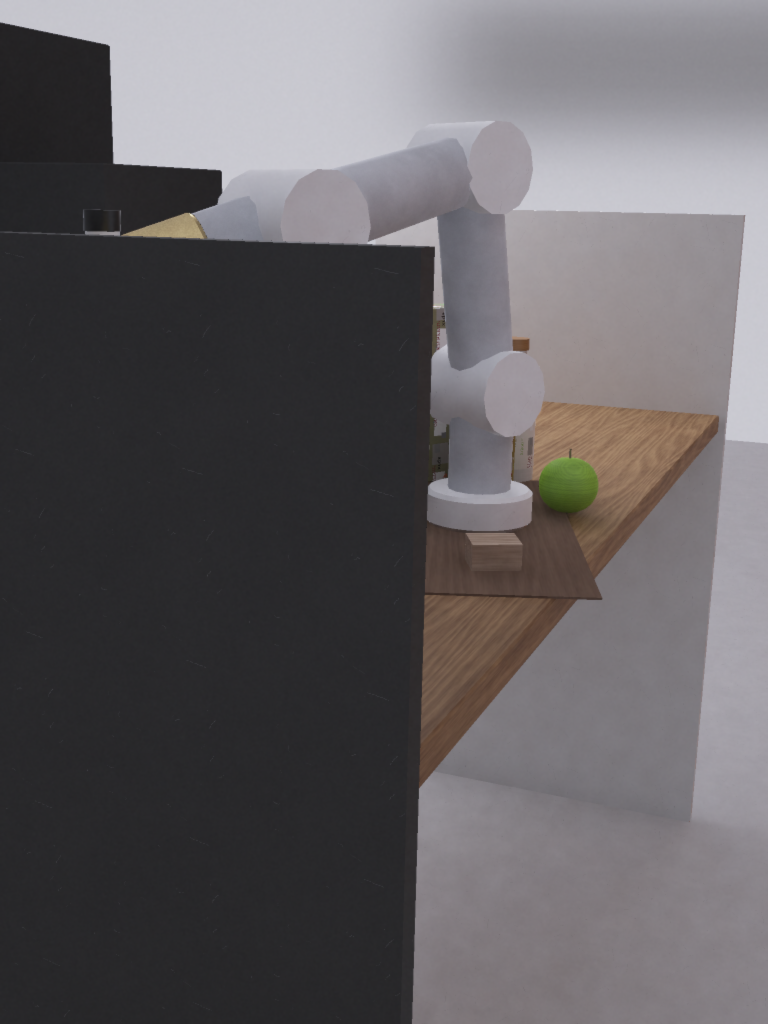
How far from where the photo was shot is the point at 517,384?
118.2cm

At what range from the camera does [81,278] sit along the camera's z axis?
69.3cm

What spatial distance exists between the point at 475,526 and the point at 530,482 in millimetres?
249

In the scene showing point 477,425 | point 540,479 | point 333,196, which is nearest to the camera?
point 333,196

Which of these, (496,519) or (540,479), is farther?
(540,479)

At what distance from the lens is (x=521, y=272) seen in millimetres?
1991

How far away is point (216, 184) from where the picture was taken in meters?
3.350

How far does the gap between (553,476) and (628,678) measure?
90.1 centimetres

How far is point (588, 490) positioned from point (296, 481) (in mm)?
647

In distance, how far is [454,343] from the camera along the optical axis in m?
1.182

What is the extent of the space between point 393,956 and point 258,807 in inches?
4.57

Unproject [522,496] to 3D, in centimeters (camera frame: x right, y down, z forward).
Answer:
(13.6, -1.5, 121.1)

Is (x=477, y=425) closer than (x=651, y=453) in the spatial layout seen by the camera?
Yes

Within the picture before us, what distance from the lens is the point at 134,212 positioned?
9.865 feet

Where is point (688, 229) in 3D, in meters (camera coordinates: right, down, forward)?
(0.465, -0.431, 1.878)

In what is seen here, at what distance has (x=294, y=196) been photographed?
880 mm

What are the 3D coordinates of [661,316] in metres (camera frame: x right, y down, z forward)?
(0.433, -0.305, 1.922)

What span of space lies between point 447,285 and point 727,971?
1.071 meters

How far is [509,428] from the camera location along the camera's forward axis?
118.7cm

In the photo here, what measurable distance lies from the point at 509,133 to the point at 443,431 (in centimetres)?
39.6

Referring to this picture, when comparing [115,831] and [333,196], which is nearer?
[115,831]

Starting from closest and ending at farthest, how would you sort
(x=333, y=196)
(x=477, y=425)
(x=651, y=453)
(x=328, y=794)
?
(x=328, y=794)
(x=333, y=196)
(x=477, y=425)
(x=651, y=453)

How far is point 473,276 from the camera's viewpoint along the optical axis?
1.148 meters
